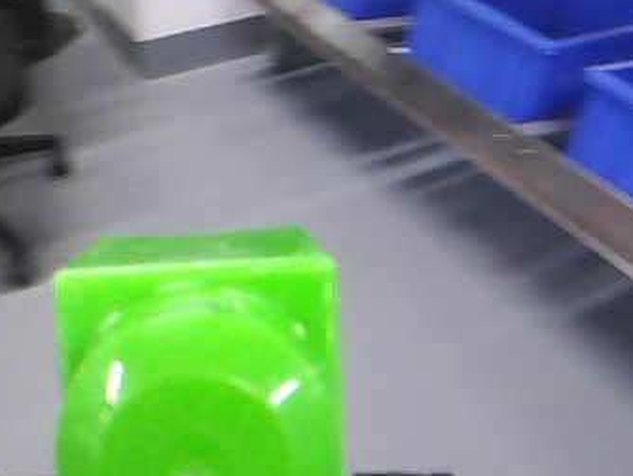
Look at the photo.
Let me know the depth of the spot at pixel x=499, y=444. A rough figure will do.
about 61 in
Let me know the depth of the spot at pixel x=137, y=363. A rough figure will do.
about 4 in
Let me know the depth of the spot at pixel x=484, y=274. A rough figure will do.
about 74 in
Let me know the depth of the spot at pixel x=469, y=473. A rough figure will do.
about 59 in
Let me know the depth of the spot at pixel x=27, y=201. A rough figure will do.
about 77 in
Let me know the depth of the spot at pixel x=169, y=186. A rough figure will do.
about 80 in
